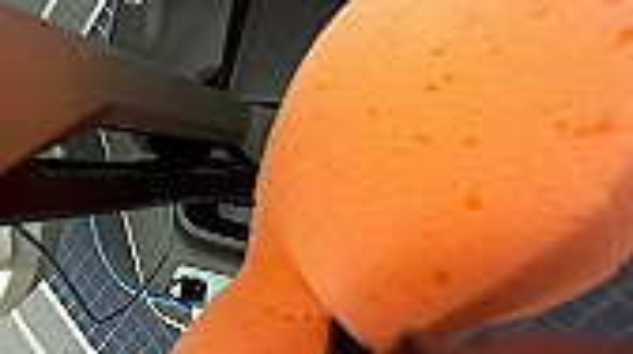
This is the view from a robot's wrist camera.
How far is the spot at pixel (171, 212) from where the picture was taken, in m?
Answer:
around 0.457 m
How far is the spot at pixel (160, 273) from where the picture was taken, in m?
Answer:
around 0.456 m
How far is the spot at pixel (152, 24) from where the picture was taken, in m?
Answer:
around 0.508 m
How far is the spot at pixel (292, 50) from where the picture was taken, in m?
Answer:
around 0.463 m
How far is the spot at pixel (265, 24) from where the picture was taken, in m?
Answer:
around 0.488 m
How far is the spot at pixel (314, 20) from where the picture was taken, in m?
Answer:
around 0.462 m
